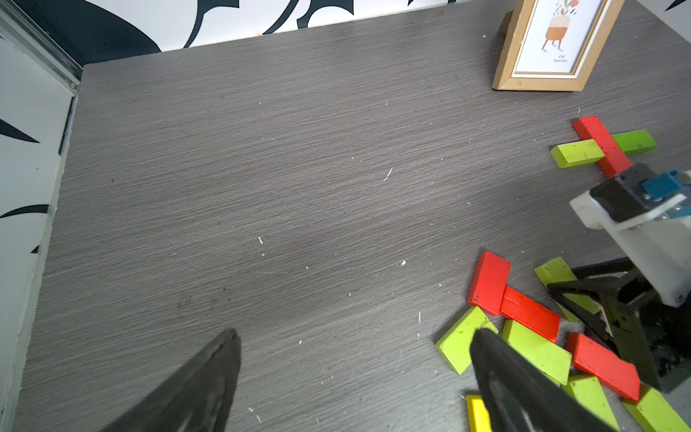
The lateral correction needed for the red block at (x=522, y=309) is to the right.
Getting the TCP in line with the lime green block at (x=454, y=344) takes 10 cm right and 14 cm down.
The axial distance from the jaws to the red block at (x=522, y=309) is 12 cm.
The lime green block at (x=454, y=344) lies ahead of the gripper tips, along the gripper axis, by 10 cm.
